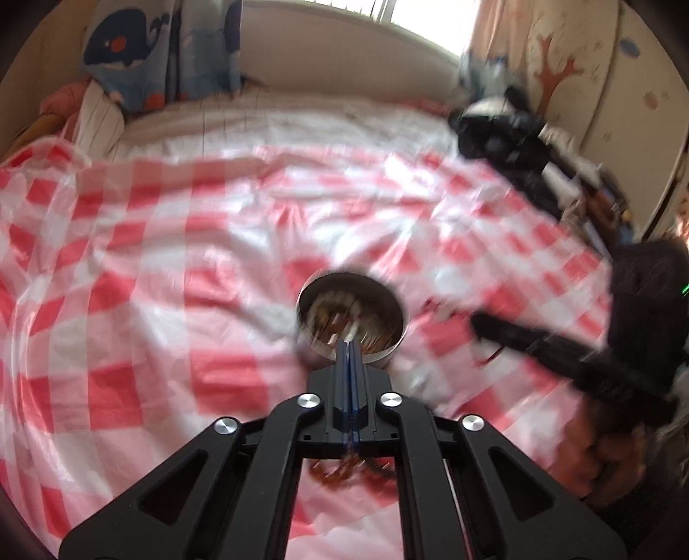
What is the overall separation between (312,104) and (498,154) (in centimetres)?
60.3

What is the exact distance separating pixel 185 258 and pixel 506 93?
4.169 feet

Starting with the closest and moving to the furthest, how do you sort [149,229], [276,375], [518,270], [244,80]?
1. [276,375]
2. [149,229]
3. [518,270]
4. [244,80]

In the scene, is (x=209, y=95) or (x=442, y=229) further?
(x=209, y=95)

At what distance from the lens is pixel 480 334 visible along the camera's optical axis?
13.2 centimetres

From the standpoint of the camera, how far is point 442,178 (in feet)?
1.93

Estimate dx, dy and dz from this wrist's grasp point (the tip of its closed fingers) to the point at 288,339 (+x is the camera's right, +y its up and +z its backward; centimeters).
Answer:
(-4.9, -1.9, -10.7)

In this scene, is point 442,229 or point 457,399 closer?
point 457,399

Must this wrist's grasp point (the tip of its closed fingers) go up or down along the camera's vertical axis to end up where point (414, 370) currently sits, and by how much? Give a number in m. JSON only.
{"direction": "down", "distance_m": 0.051}

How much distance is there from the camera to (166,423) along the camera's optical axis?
138 millimetres

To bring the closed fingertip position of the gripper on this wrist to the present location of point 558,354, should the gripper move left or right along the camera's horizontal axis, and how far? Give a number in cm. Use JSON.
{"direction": "right", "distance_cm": 10.7}

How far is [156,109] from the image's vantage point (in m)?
0.49

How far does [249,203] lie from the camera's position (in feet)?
1.16

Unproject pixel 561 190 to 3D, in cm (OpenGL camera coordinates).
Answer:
(59.8, 24.9, -51.1)

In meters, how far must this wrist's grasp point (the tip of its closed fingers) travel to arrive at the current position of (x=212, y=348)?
0.12

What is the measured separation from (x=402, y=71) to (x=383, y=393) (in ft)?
4.17

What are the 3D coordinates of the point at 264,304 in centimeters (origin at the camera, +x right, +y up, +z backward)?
(-7.7, -2.3, -25.2)

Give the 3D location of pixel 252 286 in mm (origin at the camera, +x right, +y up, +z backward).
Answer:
(-92, -5, -261)

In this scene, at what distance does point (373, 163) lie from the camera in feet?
1.79

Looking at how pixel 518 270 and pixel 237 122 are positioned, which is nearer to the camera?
pixel 518 270

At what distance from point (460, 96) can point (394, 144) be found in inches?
30.43

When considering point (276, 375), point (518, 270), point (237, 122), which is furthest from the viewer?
point (237, 122)

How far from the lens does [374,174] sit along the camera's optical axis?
1.676 feet

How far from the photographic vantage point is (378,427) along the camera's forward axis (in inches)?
2.90

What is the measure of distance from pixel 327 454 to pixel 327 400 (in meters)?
0.02

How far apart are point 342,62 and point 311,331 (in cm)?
103.6

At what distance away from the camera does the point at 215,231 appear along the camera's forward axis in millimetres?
285
